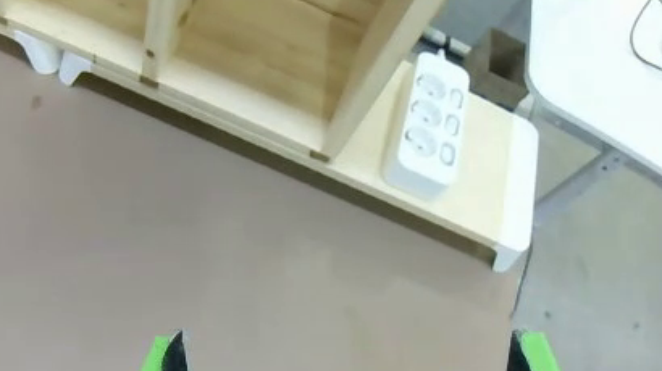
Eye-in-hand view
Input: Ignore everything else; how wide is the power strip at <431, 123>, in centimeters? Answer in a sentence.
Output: From the image, the width of the power strip at <431, 123> is estimated at 8 cm.
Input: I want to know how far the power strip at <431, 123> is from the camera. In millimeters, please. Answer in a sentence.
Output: From the viewpoint of this photo, the power strip at <431, 123> is 627 mm away.
